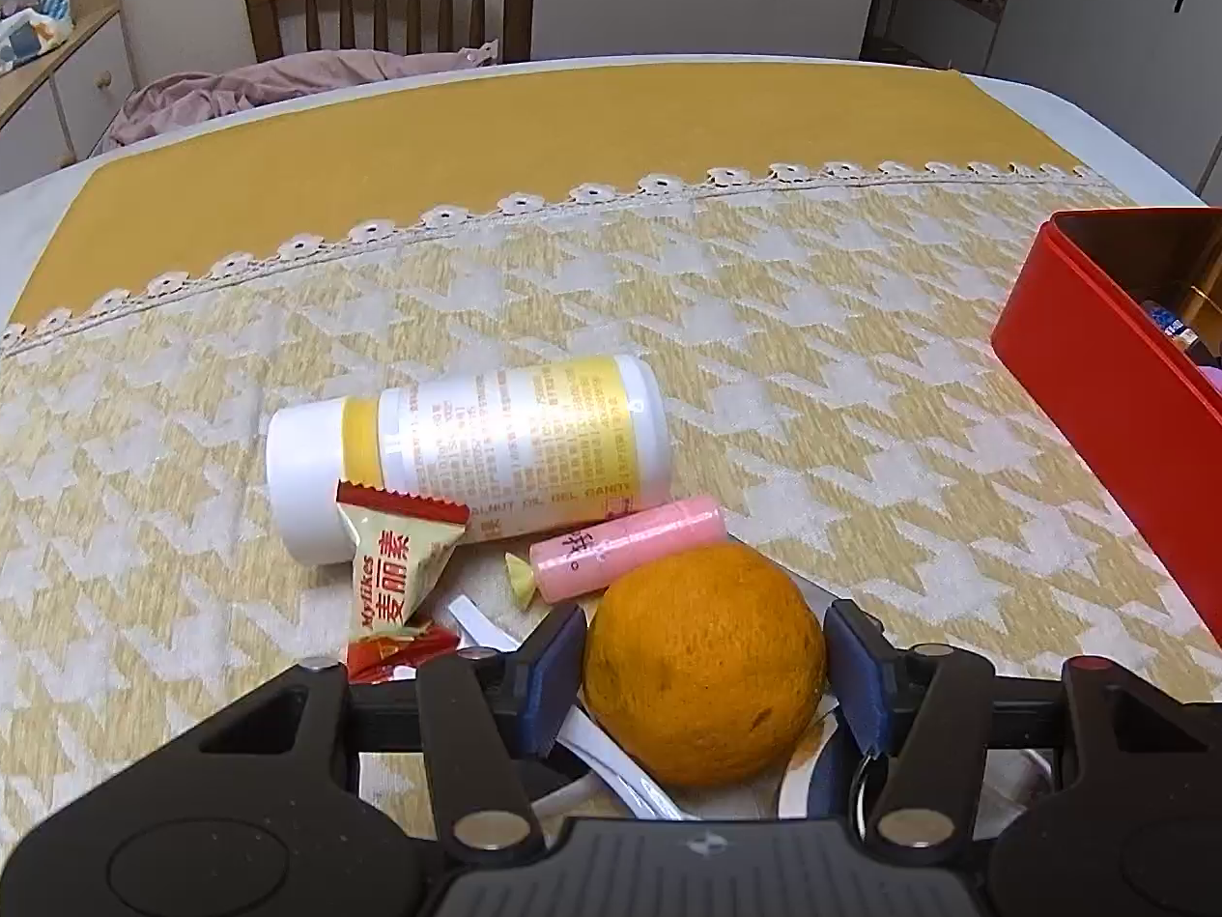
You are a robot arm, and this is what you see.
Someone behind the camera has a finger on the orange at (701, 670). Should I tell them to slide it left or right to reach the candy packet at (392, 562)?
Left
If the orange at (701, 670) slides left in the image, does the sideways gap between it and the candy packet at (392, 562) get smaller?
Yes
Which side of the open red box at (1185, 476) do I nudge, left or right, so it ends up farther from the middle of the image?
Left
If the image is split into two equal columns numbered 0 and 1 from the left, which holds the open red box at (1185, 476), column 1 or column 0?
Column 1
